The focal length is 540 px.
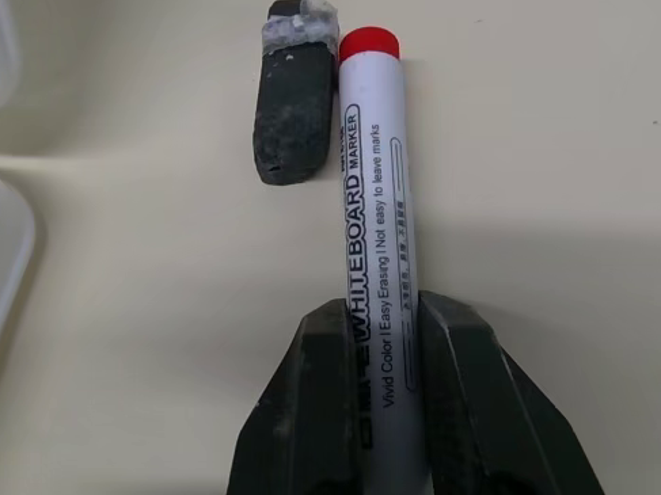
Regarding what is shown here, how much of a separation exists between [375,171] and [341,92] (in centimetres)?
2.4

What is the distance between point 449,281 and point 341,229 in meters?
0.025

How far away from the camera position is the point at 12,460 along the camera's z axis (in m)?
0.099

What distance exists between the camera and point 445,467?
74 millimetres

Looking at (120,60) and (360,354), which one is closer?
(360,354)

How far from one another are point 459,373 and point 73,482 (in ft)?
0.244

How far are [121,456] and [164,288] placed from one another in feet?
0.108

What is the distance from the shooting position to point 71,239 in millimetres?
113

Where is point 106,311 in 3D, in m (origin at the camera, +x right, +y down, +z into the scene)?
(-0.045, 0.013, 0.109)

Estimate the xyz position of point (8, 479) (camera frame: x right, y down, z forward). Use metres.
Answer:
(-0.059, 0.043, 0.098)

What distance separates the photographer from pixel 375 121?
10.4 cm

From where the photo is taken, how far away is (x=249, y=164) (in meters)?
0.118

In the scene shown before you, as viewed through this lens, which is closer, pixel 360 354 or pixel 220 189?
pixel 360 354

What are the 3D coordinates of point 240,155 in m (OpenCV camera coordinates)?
(-0.020, -0.020, 0.119)

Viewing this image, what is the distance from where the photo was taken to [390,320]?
0.302 ft

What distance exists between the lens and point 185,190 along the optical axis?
0.117m

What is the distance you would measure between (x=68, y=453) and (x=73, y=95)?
8.0 centimetres

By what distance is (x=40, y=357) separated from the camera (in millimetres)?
105

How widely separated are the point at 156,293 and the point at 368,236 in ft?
0.150

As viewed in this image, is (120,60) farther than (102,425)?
Yes

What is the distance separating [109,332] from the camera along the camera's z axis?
0.351 feet
